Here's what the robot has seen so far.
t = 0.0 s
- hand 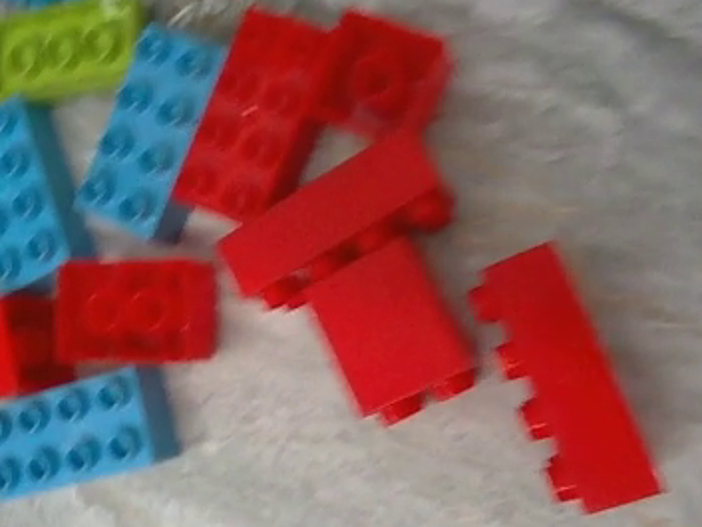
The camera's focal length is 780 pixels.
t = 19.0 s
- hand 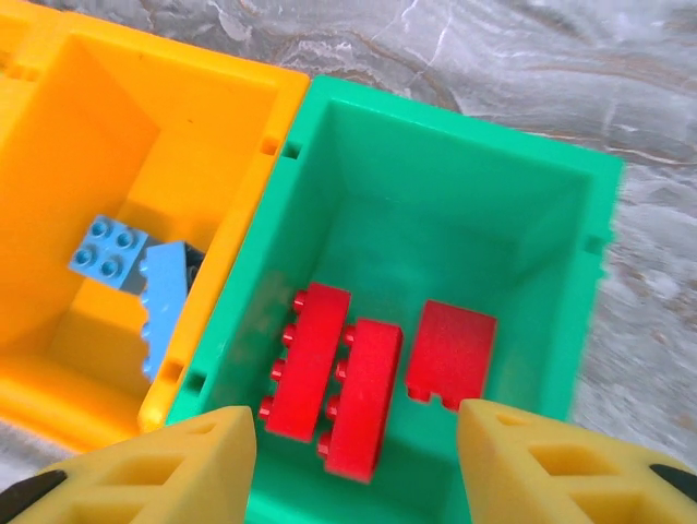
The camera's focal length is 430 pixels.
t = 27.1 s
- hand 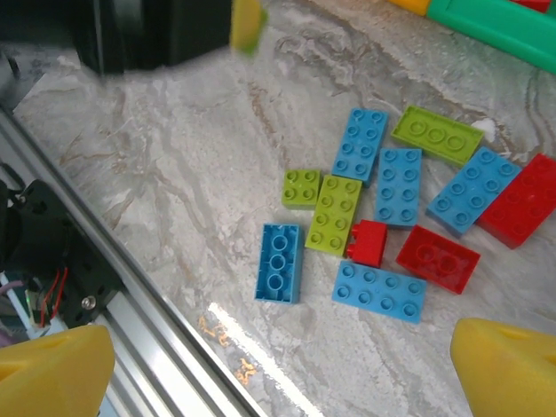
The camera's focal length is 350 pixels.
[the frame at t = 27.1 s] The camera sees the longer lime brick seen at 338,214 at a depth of 28.1 cm.
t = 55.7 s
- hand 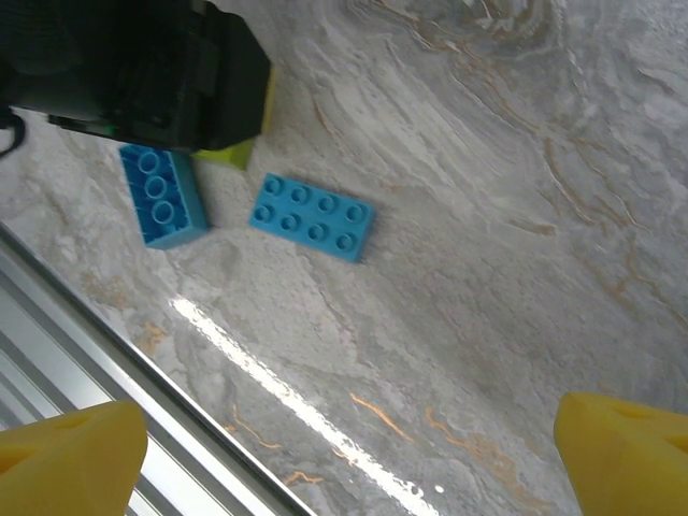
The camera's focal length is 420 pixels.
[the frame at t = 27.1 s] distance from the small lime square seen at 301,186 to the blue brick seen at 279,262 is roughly 6.7 cm
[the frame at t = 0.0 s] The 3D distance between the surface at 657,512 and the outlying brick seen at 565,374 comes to 5.3 cm.
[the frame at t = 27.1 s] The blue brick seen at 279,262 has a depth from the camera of 29.1 cm.
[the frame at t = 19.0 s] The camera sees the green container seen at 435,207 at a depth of 20.9 cm.
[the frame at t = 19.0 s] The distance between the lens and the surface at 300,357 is 18.3 cm.
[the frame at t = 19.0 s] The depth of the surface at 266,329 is 17.7 cm.
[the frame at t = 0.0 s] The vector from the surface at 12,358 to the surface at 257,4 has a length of 14.0 cm.
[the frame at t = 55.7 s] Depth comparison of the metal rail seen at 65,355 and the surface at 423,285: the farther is the metal rail seen at 65,355.
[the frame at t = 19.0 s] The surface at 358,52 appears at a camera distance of 26.3 cm.
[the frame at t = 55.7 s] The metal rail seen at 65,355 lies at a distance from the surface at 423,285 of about 23.0 cm.
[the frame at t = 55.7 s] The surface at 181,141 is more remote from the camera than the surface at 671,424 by 8.6 cm.
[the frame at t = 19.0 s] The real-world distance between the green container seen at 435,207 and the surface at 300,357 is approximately 9.6 cm.
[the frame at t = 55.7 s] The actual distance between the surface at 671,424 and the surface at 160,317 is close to 25.1 cm.
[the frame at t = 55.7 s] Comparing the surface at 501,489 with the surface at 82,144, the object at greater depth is the surface at 82,144.
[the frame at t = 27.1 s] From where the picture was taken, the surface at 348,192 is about 28.1 cm away.
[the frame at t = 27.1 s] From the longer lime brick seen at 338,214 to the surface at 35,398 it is 23.8 cm.
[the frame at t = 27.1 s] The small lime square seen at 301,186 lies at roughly 29.9 cm from the camera.
